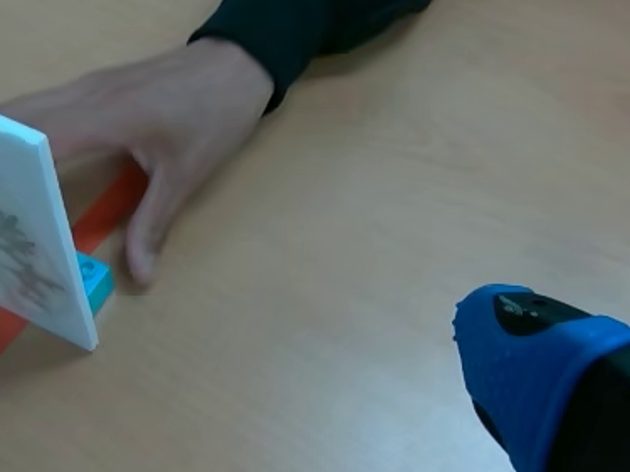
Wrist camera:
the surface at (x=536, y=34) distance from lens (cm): 49.5
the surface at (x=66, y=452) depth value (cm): 29.0
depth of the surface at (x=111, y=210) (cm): 36.9
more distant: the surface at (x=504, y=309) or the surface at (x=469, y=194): surface at (x=469, y=194)
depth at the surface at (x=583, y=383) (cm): 8.7
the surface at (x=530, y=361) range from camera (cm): 9.4
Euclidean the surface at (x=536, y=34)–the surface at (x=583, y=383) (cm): 45.5
